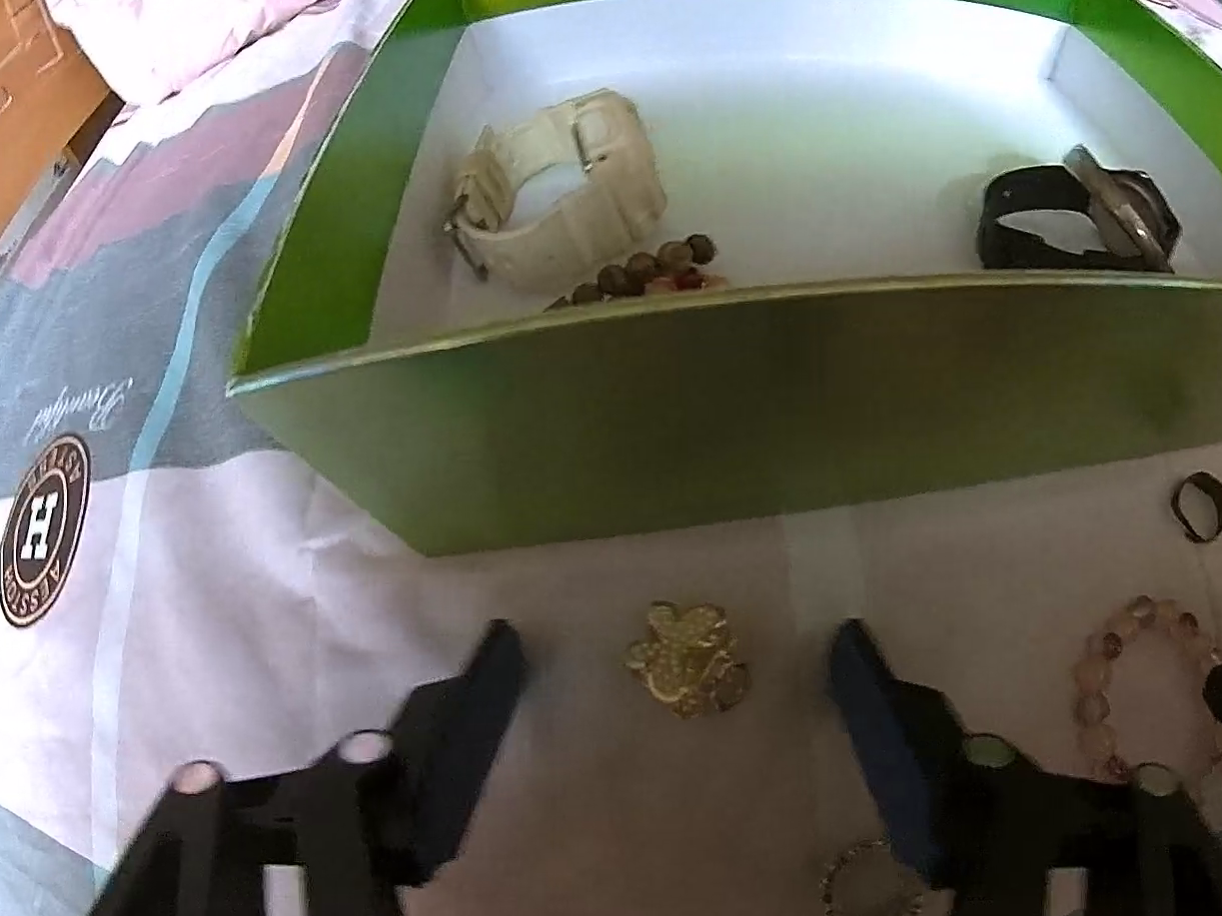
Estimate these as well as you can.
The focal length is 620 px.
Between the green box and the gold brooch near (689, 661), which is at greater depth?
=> gold brooch
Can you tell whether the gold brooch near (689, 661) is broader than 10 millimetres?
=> Yep.
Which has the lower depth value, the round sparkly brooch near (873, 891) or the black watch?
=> round sparkly brooch
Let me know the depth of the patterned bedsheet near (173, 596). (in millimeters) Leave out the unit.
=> 130
